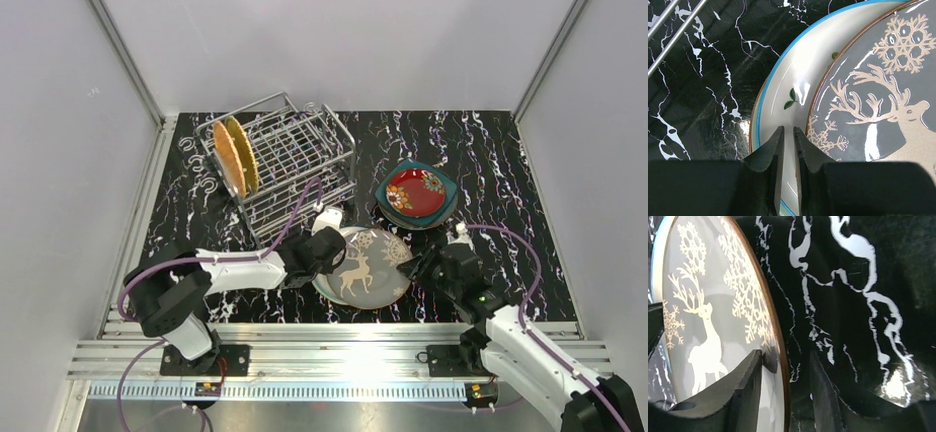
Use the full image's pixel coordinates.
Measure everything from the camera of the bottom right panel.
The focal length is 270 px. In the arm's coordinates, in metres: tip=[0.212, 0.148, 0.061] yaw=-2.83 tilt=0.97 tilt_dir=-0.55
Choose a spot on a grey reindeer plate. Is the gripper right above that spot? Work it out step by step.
Grey reindeer plate: pixel (704, 292)
Where the gripper would land: (785, 356)
Gap right in the picture ~ -0.104 m
Gap up in the picture ~ 0.029 m
Picture right, in the arm's axes = (cos(yaw), sin(yaw)) = (cos(-2.83), sin(-2.83)) = (-0.952, -0.307)
Picture up, in the arm's axes = (-sin(yaw), cos(yaw)) = (0.307, -0.952)
Move = gap right * picture right + gap up * picture up = -0.104 * (-0.952, -0.307) + 0.029 * (0.307, -0.952) = (0.108, 0.004) m
New position = tip + move = (0.212, 0.148) + (0.108, 0.004) = (0.320, 0.152) m
Distance to move = sqrt(0.108**2 + 0.004**2) = 0.108 m
Lined up (within 0.02 m)? 0.108 >= 0.02, so no
